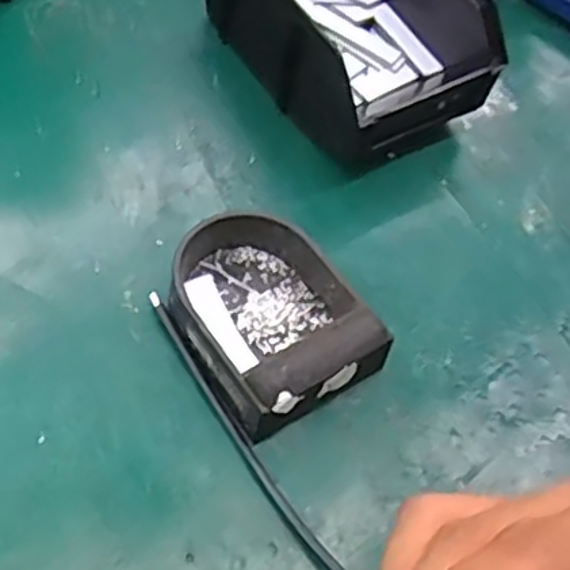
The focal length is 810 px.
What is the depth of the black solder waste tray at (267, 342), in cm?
38.6
